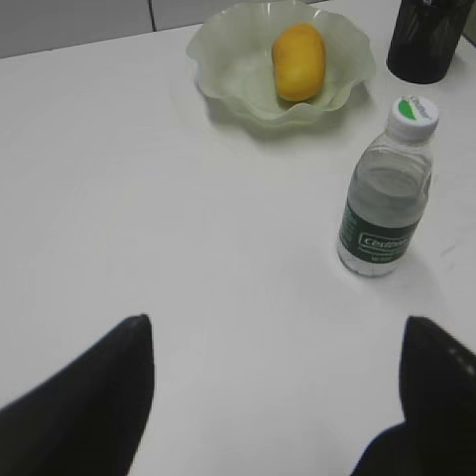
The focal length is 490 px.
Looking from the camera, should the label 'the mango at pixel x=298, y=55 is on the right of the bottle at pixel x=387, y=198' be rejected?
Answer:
Yes
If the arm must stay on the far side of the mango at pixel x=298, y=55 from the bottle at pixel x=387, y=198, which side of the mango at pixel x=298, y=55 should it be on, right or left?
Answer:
Left
